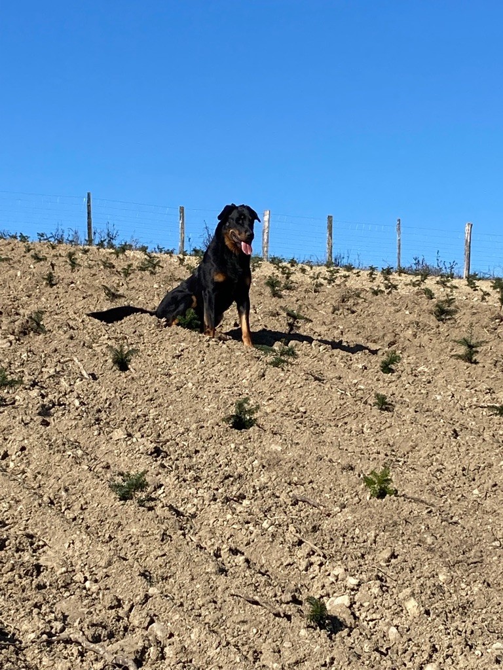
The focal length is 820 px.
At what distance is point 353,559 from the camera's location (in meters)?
4.93

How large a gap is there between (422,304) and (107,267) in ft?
15.8

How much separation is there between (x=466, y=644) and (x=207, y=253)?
5.89 m

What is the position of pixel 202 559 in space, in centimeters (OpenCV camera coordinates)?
(-28, 130, 473)

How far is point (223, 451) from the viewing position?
615 centimetres

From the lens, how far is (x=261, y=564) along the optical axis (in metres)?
4.84

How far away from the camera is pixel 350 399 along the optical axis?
7391 mm

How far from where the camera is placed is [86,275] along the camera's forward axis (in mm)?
11672

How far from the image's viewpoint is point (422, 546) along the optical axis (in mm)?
5137

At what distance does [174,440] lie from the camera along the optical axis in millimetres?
6289

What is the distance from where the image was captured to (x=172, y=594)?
445 centimetres

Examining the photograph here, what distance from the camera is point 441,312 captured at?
1110 centimetres

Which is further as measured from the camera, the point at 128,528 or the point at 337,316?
the point at 337,316

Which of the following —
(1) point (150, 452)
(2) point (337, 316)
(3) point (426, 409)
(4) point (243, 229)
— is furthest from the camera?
(2) point (337, 316)

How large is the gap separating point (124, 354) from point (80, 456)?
6.44 ft

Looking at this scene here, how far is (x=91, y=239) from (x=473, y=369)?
14710 mm

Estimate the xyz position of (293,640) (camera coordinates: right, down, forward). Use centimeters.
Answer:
(22, 156, 416)

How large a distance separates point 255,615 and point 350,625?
53 centimetres

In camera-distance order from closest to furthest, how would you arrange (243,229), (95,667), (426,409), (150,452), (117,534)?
(95,667), (117,534), (150,452), (426,409), (243,229)

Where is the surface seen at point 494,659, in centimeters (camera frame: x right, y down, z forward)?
(125, 167, 420)

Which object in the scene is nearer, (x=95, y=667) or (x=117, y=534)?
(x=95, y=667)

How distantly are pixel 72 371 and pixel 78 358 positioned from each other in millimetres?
345

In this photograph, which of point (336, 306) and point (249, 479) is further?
point (336, 306)
